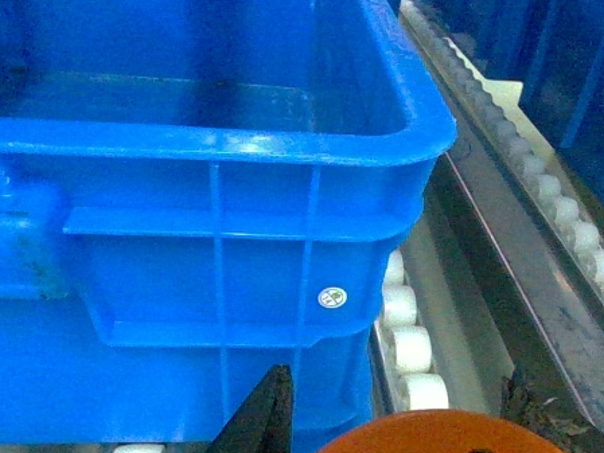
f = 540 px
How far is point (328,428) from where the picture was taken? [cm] ~22.2 cm.
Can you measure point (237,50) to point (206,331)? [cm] ~41.3 cm.
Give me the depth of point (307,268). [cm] ~16.4 cm.
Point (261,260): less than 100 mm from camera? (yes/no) No.
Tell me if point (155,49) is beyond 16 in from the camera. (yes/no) Yes.
